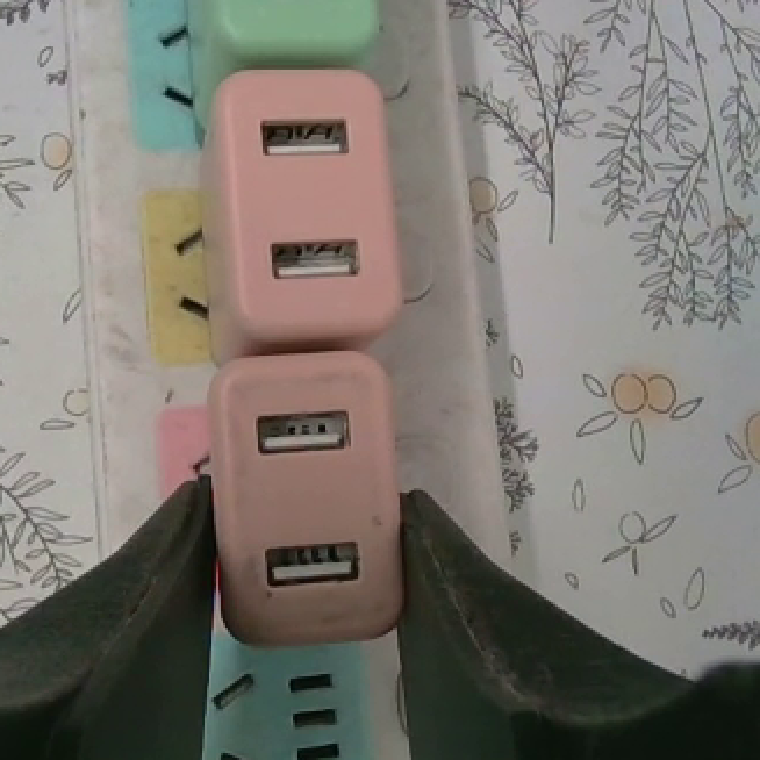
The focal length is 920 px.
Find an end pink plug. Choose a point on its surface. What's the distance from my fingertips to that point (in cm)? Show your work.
Where the fingertips would meet: pixel (307, 509), depth ≈ 14.9 cm
End pink plug: pixel (303, 465), depth ≈ 12.9 cm
Forward = object depth − fingertip depth = 12.9 − 14.9 = -2.0 cm
Right of the fingertips ≈ 0.0 cm
Down from the fingertips ≈ -0.9 cm
Total distance = √(forward² + right² + down²) = √((-2.0)² + 0.0² + (-0.9)²) = 2.2 cm
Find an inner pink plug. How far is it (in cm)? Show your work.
Location: (300, 210)
Opposite edges: (291, 70), (309, 350)
Apparent size = √((309 − 291)² + (350 − 70)²) = 281 px
Actual size ≈ 4.1 cm
Distance from the camera = focal length × actual size ÷ apparent size = 920 × 4.1 ÷ 281 = 13.4 cm
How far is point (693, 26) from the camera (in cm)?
23.3
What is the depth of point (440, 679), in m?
0.10
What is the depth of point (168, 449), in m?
0.17
